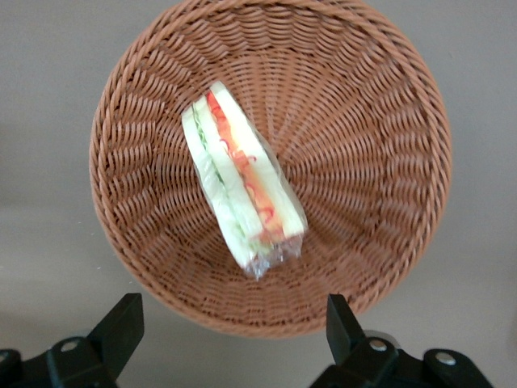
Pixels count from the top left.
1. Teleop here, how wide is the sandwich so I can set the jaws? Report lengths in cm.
I'd put it at 5.5 centimetres.
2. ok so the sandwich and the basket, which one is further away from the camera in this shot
The basket is more distant.
